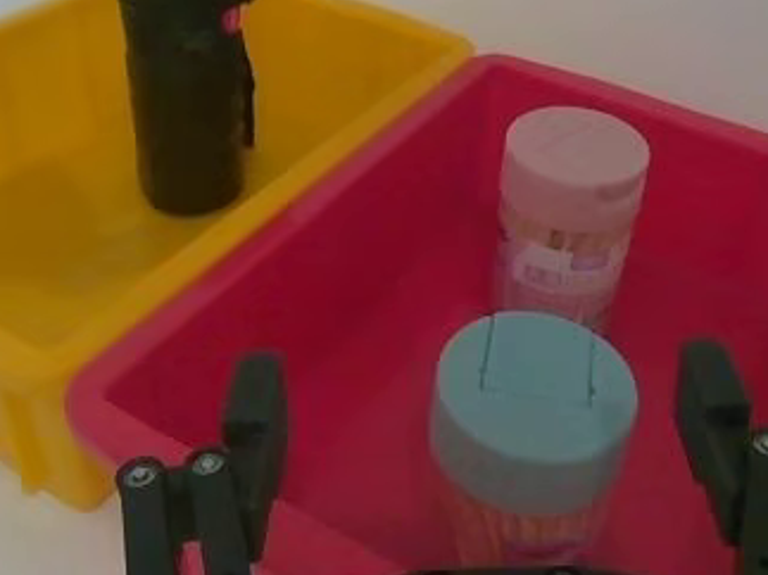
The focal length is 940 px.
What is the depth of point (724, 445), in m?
0.154
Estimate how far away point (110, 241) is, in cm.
39.0
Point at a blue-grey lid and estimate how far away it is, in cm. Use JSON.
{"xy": [531, 419], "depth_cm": 22.0}
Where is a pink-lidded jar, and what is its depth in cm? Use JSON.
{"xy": [574, 160], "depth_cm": 31.6}
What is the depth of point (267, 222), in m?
0.297
